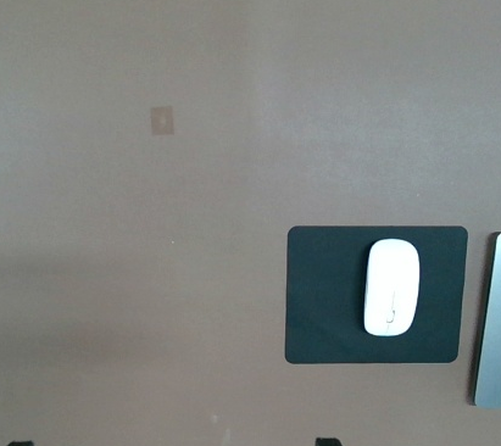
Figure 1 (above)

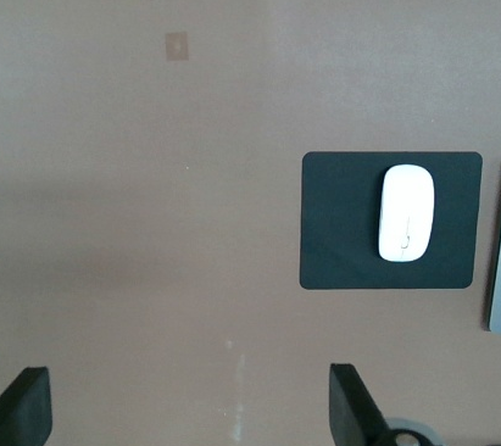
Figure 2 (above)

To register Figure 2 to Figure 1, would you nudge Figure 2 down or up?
Down
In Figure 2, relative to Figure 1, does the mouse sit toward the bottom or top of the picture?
Top
